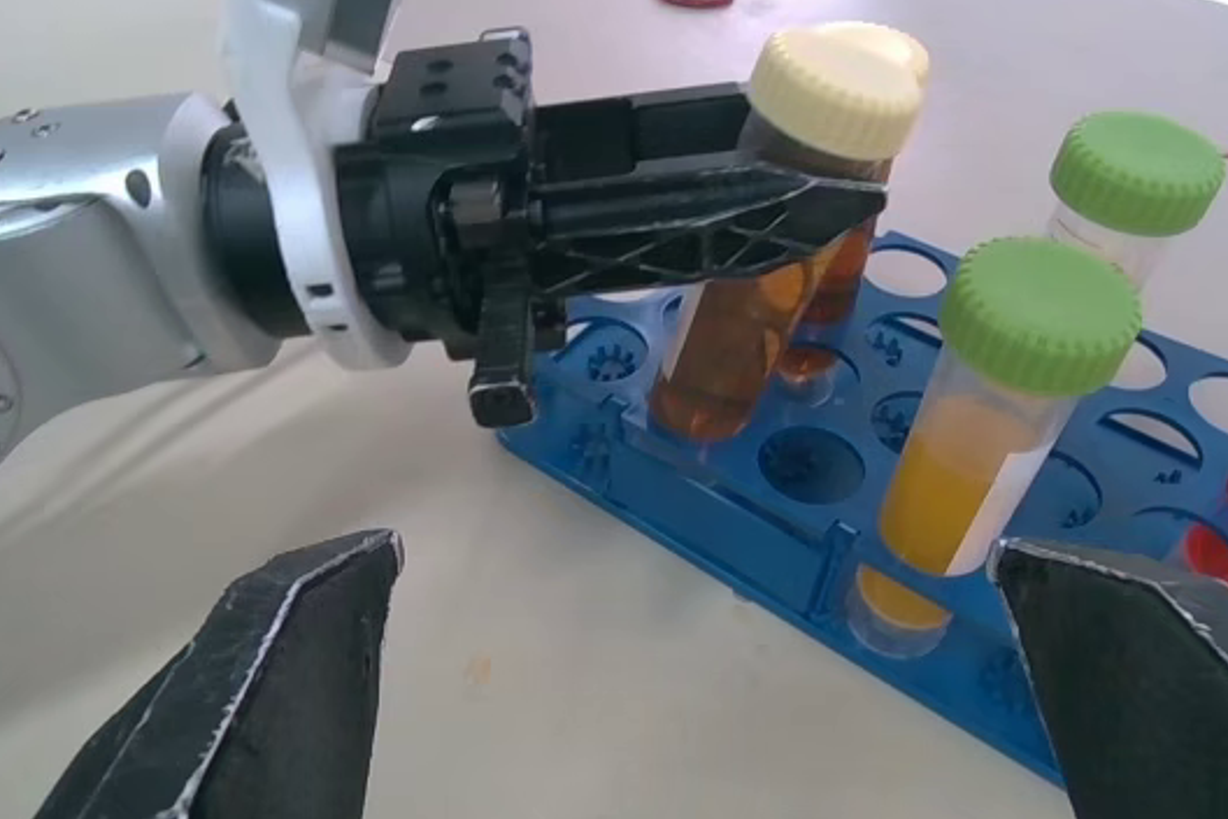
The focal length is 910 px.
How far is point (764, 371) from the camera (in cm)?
24.0
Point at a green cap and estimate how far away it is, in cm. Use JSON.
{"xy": [1133, 171], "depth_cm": 20.1}
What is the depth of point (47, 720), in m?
0.231
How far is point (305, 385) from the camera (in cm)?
31.3
